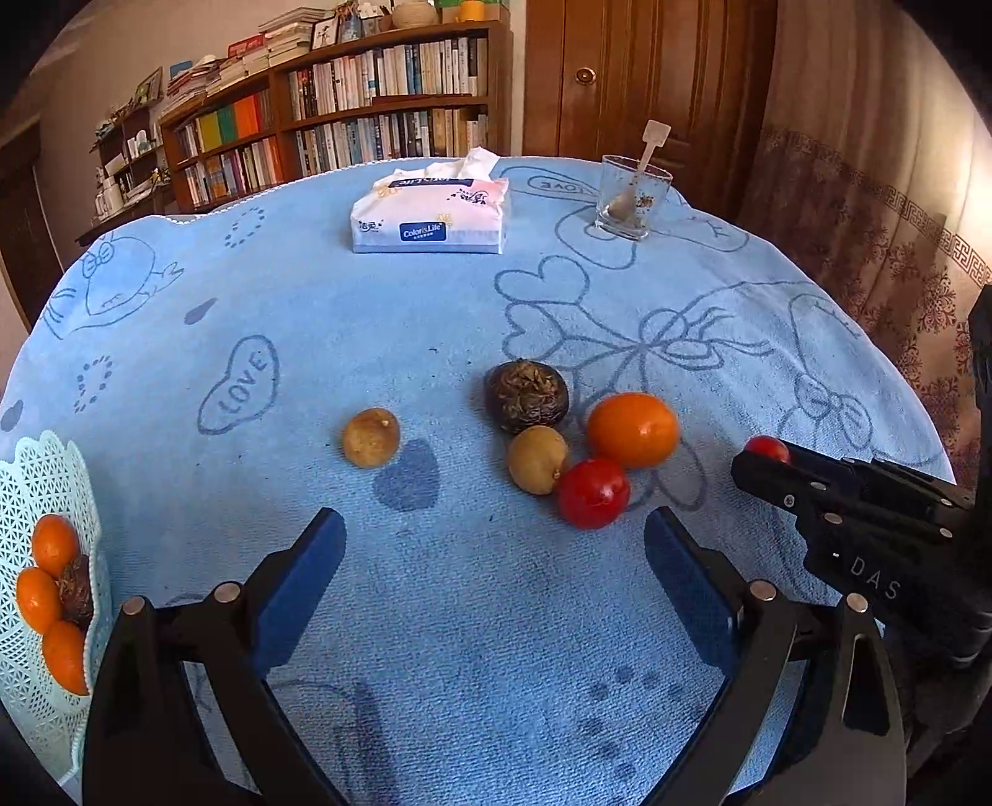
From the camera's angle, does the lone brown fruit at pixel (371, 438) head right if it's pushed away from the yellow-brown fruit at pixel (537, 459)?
no

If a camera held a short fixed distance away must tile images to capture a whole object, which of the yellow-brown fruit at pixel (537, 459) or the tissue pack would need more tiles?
the tissue pack

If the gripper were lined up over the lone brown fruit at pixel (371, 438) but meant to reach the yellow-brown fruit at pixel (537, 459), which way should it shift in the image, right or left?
right

